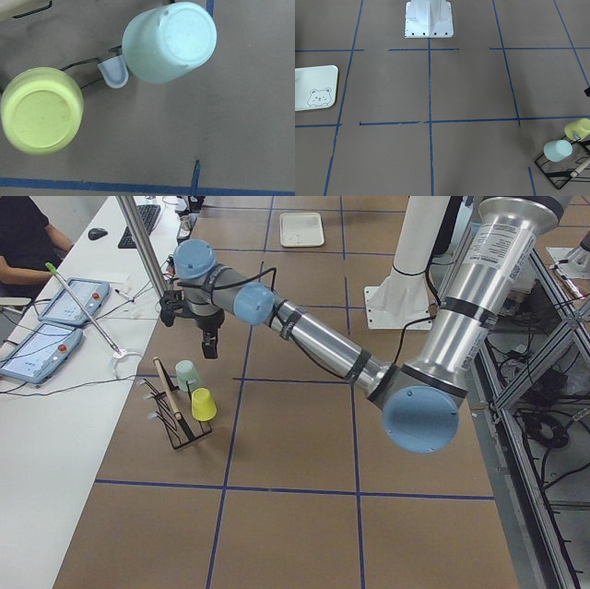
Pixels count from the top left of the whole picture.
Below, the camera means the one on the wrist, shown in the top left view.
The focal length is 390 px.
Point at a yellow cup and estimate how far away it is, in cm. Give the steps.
Position in the image: (42, 109)
Edge pixels: (0, 111), (83, 111)
Apparent size = 83 - 0 = 83 px
Real size: about 6.1 cm
Distance = focal length * real size / apparent size = 390 * 6.1 / 83 = 28.7 cm
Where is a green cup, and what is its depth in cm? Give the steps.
Position in the image: (169, 43)
Edge pixels: (155, 8), (182, 75)
Apparent size = sqrt((182 - 155)^2 + (75 - 8)^2) = 72 px
Real size: about 6.5 cm
Distance = focal length * real size / apparent size = 390 * 6.5 / 72 = 35.2 cm
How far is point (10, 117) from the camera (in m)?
0.291
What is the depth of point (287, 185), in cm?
50.8
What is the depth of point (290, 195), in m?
0.507
